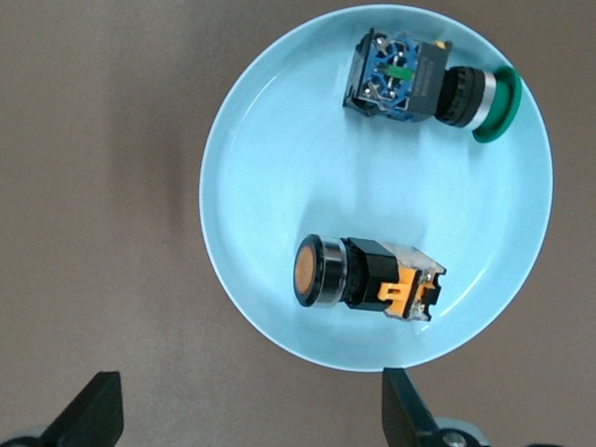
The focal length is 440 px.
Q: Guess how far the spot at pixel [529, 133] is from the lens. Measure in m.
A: Estimated at 0.234 m.
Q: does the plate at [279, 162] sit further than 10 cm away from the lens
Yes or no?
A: yes
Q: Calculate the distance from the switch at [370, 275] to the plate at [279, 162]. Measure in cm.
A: Estimated: 7.3 cm.
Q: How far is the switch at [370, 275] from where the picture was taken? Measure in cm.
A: 20.5 cm, roughly.
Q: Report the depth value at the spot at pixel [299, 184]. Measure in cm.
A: Maybe 23.0 cm.
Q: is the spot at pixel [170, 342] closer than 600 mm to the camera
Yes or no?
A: yes
